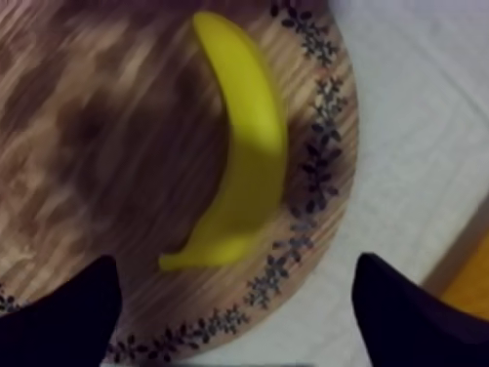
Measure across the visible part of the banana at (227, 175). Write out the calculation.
Physical size: about 12.7 cm
Edge pixels: (215, 266), (247, 35)
Size in pixels = sqrt((247 - 215)^2 + (266 - 35)^2) = 233 px
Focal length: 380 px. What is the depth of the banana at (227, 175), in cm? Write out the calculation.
Depth = focal length * physical size / size in pixels = 380 * 12.7 / 233 = 20.7 cm
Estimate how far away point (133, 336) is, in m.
0.230
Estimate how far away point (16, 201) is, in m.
0.205
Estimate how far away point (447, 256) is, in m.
0.265
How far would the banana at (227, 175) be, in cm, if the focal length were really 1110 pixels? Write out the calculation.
Depth = focal length * physical size / size in pixels = 1110 * 12.7 / 233 = 60.5 cm
